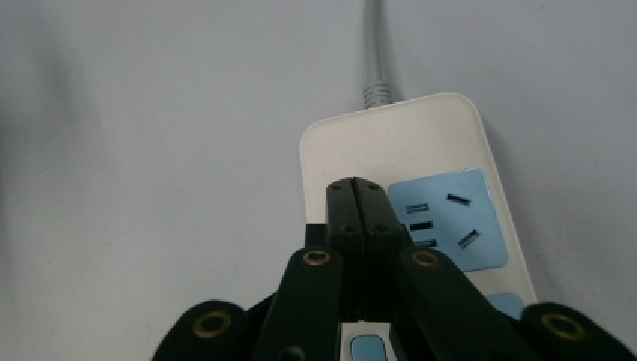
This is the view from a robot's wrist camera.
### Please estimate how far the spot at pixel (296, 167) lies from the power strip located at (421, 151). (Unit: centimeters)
6.5

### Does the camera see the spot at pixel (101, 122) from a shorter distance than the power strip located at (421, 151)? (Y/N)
N

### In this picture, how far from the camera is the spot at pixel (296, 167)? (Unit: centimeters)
16.5

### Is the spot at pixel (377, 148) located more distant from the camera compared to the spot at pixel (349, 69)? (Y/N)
N

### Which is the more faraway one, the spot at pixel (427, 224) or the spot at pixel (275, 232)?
spot at pixel (275, 232)

